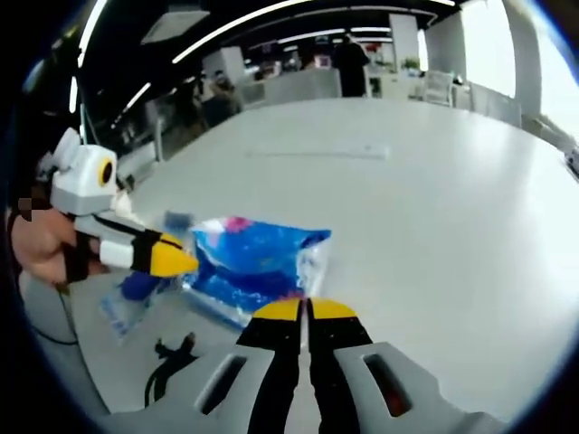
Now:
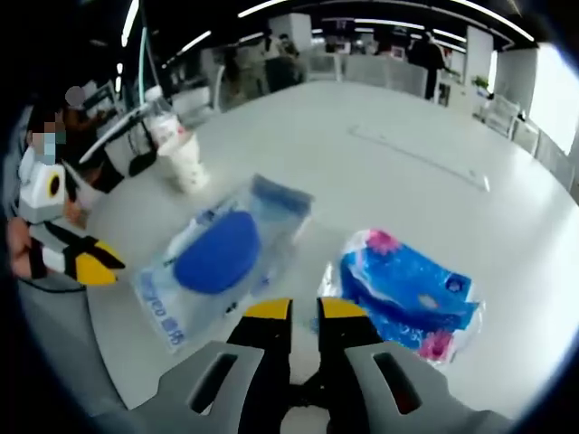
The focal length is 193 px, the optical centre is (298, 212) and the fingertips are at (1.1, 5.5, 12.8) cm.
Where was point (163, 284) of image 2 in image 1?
[114, 300]
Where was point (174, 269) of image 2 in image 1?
[122, 290]
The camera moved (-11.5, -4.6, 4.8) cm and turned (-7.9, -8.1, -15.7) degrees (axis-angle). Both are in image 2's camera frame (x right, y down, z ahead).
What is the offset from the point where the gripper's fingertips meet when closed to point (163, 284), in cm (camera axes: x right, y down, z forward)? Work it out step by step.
Match in image 1: (114, 300)
Lens distortion: significant, but it mostly cancels in the depth
With the camera's turn undone = (114, 300) rotated by (7.9, 8.1, 15.7) degrees = (154, 221)
Parallax in y = 221 - 284 = -63 px
Pixels from centre = 221 - 212 = 9 px
Depth = (focal length * move down - pixels from centre * move ahead) / parallax = (193 * (-4.6) - 9 * 4.8) / (-63) = (-887.8 - 43.2) / (-63) = -931 / (-63) = 14.8 cm
Right of the camera ~ -13.6 cm
Down from the camera ~ 7.2 cm
From the fingertips = (right, down, depth) - fingertips = (-13.6, 7.2, 14.8) - (1.1, 5.5, 12.8) = (-14.7, 1.7, 2.0) cm
Would the fingertips close on that exact spot? no
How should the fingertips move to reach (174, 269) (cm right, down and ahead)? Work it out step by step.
Match in image 1: (122, 290)
Lens distortion: significant, but it mostly cancels in the depth
With the camera's turn undone = (122, 290) rotated by (7.9, 8.1, 15.7) degrees = (161, 215)
Parallax in y = 215 - 269 = -54 px
Pixels from centre = 215 - 212 = 3 px
Depth = (focal length * move down - pixels from centre * move ahead) / parallax = (193 * (-4.6) - 3 * 4.8) / (-54) = (-887.8 - 14.4) / (-54) = -902.2 / (-54) = 16.7 cm
Right of the camera ~ -13.3 cm
Down from the camera ~ 6.1 cm
From the fingertips = (right, down, depth) - fingertips = (-13.3, 6.1, 16.7) - (1.1, 5.5, 12.8) = (-14.4, 0.6, 3.9) cm
Would the fingertips close on that exact spot? no
